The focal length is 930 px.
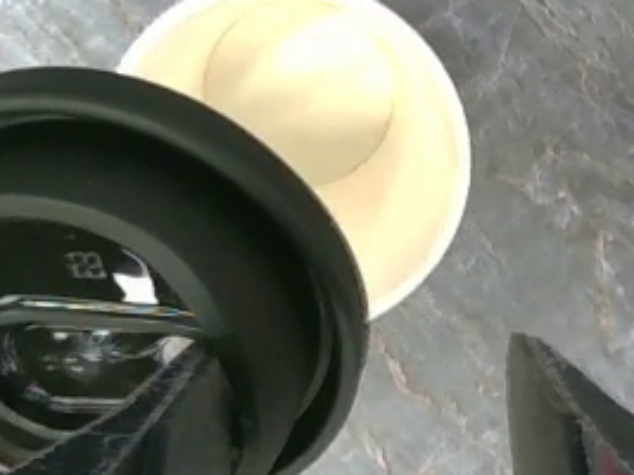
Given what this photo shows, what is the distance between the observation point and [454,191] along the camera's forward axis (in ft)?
0.744

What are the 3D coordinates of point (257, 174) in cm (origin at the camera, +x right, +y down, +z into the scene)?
(-0.9, -1.0, 14.1)

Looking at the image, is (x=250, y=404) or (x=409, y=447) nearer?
(x=250, y=404)

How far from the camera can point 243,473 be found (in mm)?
153

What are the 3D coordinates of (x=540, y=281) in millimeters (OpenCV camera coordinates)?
(81, 16, 332)

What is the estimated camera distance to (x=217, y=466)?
0.426ft

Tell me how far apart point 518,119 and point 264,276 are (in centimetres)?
18.8

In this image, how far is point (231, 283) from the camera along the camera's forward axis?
0.457 ft

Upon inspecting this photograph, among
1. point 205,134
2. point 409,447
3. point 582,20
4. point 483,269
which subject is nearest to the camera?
point 205,134

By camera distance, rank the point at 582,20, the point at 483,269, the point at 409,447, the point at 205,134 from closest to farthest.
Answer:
the point at 205,134 < the point at 582,20 < the point at 483,269 < the point at 409,447

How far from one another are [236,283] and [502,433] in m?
0.240

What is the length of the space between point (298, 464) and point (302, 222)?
0.169ft

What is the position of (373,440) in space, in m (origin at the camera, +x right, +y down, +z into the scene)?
(0.022, 0.078, 0.356)

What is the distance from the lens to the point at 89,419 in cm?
16.5

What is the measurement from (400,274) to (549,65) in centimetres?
11.3

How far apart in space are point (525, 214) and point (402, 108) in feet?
0.207

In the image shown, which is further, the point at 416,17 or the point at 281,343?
the point at 416,17

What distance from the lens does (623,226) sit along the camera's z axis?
1.061 ft

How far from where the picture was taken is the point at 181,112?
141 mm

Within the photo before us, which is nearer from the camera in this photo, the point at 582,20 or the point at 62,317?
the point at 62,317

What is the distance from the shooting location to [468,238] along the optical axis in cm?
32.6

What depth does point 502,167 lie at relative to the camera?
0.317m

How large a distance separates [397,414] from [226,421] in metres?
0.223
